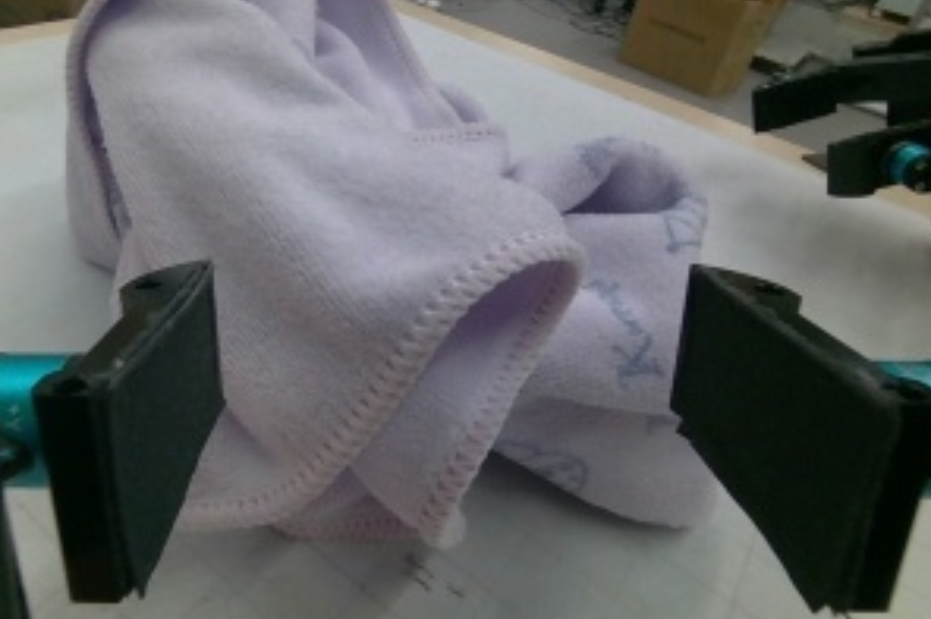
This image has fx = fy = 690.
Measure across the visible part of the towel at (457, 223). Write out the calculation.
Physical size ~ 19.1 cm
Edges: (74, 228), (706, 221)
Size in pixels = sqrt((706 - 74)**2 + (228 - 221)**2) = 632 px
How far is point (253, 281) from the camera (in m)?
0.132
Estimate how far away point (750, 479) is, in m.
0.084
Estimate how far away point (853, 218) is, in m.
0.368
